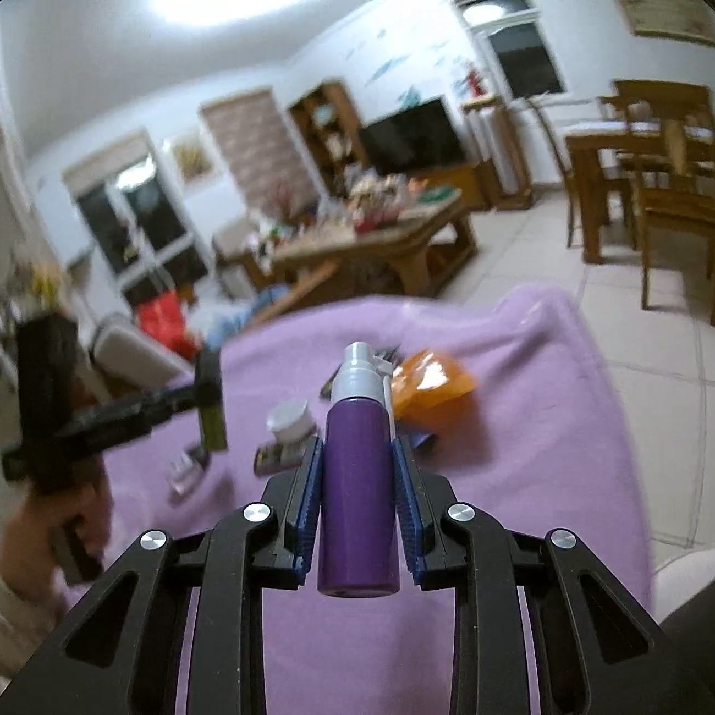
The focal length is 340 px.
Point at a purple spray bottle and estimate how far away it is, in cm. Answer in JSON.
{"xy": [357, 517], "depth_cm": 9.6}
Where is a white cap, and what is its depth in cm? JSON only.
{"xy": [361, 375], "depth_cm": 14.7}
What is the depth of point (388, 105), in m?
3.038
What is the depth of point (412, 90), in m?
2.747
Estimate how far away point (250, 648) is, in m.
0.049
